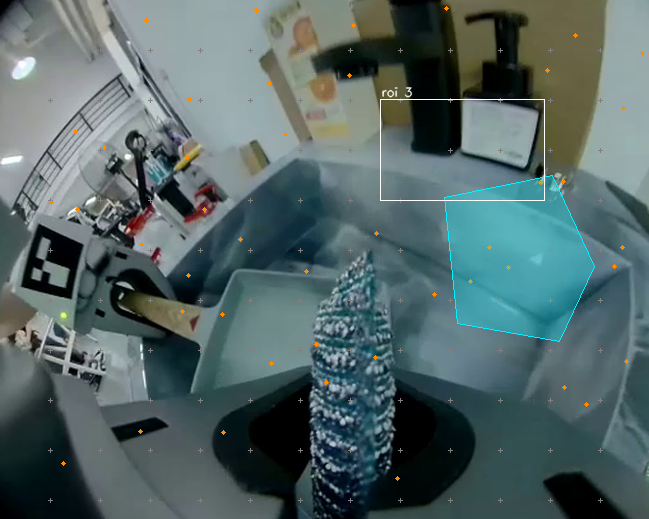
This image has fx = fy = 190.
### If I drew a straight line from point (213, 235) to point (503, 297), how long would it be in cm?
40

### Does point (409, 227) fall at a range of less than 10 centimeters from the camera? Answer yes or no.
No.

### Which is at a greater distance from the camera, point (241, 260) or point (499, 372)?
point (241, 260)

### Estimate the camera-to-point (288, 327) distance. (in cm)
23

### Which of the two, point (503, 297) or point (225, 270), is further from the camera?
point (225, 270)

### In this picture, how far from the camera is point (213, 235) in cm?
27

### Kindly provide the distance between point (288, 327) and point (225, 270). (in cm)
15

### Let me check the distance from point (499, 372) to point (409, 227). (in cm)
20

